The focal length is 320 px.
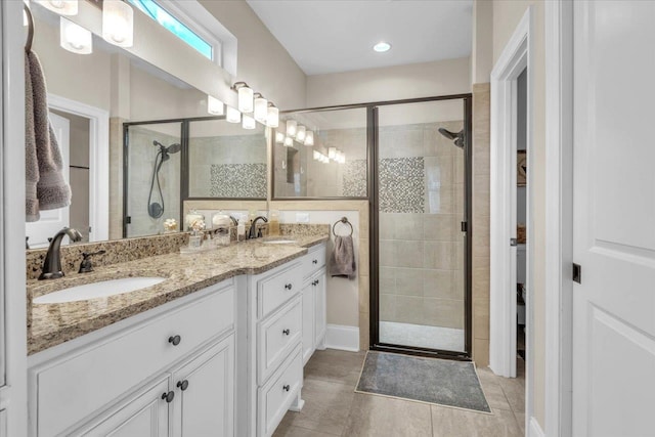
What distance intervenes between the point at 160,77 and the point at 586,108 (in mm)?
1851

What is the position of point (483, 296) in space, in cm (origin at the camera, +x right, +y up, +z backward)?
(112, -56, -230)

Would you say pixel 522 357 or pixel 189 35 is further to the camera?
pixel 522 357

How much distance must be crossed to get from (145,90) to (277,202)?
1399mm

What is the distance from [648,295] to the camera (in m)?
0.82

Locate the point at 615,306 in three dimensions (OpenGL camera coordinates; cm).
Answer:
(84, -26, -94)

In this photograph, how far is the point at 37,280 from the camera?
3.44 ft

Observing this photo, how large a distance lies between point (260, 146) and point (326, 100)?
1327 millimetres

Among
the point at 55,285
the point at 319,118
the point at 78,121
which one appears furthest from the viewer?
the point at 319,118

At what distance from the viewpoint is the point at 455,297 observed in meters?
2.54

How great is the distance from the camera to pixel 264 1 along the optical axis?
2.38 m

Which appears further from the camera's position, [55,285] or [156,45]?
[156,45]

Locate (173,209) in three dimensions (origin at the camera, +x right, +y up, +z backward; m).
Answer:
(-0.85, 0.05, -1.76)

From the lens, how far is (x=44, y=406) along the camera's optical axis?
23.6 inches

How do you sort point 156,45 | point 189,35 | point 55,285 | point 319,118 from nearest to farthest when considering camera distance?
point 55,285 → point 156,45 → point 189,35 → point 319,118

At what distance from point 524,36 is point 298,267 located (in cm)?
164

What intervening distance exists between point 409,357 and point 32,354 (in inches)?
92.2

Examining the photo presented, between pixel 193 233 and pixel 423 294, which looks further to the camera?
pixel 423 294

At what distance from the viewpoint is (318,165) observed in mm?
2857

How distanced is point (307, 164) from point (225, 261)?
1.64 m

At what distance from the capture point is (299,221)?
8.94 ft

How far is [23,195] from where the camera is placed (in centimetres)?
53

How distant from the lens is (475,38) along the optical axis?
2.28 m
